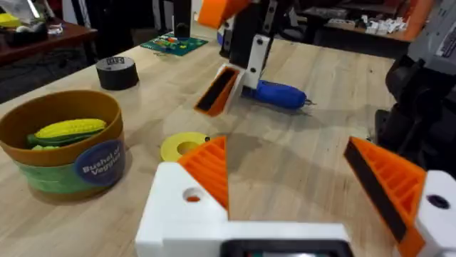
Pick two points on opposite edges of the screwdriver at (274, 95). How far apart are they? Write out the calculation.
Real size ≈ 4.6 cm
Edges: (272, 104), (278, 83)
Size in the image = √((278 − 272)² + (104 − 83)²) = 22 px
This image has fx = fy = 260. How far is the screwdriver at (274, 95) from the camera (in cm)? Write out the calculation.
Depth = focal length × real size ÷ size in the image = 260 × 4.6 ÷ 22 = 54.4 cm
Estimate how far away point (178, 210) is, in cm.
12.2
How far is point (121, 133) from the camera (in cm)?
34.8
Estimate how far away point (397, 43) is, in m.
1.452
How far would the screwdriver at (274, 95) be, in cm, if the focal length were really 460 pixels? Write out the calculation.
Depth = focal length × real size ÷ size in the image = 460 × 4.6 ÷ 22 = 96.2 cm
